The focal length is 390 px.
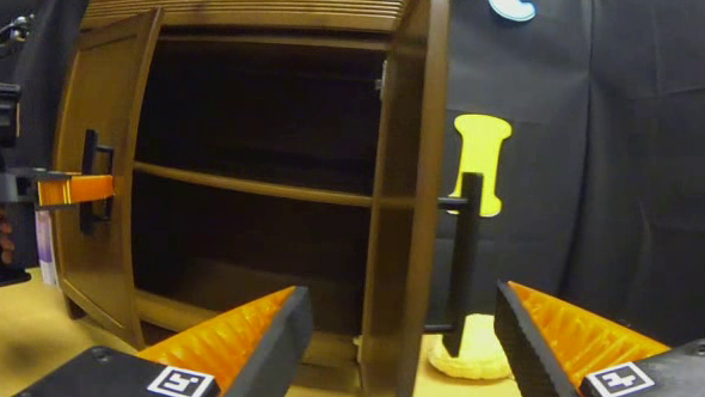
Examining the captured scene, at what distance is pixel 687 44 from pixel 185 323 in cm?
139.3

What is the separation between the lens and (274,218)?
3.123ft

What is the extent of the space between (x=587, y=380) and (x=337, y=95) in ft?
2.776

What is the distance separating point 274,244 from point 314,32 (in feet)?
2.098

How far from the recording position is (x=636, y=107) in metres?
0.850

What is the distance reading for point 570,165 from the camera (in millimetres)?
1065

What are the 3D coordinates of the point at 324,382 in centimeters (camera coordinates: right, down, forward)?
(-5.9, 37.2, 61.0)

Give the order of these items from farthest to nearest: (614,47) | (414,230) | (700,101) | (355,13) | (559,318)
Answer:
1. (614,47)
2. (700,101)
3. (355,13)
4. (414,230)
5. (559,318)

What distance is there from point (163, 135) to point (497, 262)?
1.020m

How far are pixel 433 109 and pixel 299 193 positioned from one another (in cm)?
37.5

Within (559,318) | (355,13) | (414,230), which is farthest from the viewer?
(355,13)

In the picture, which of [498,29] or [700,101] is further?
[498,29]

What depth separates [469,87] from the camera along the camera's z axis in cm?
104.0

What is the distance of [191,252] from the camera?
97.2 cm

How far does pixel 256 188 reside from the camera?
534mm

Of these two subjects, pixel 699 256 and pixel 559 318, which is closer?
pixel 559 318

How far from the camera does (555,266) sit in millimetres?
1104

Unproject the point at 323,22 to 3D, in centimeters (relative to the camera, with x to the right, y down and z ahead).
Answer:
(-4.4, -25.8, 45.4)

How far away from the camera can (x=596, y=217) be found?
1.003 meters

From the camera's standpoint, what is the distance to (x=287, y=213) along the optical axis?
0.948m

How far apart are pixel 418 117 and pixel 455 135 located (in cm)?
92.4

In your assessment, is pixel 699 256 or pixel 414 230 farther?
pixel 699 256

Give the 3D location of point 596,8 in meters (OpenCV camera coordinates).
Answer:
(0.845, -0.706, 0.973)
